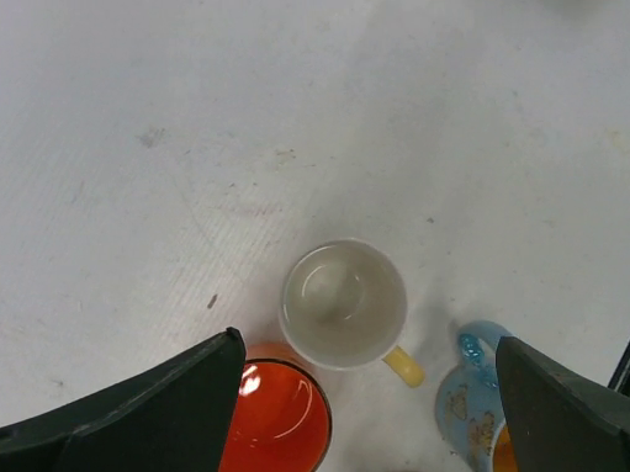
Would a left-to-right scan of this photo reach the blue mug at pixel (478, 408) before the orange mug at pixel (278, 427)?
no

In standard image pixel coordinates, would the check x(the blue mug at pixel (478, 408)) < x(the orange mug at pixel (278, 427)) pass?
no

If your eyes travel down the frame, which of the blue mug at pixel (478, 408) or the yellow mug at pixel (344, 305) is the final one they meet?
the blue mug

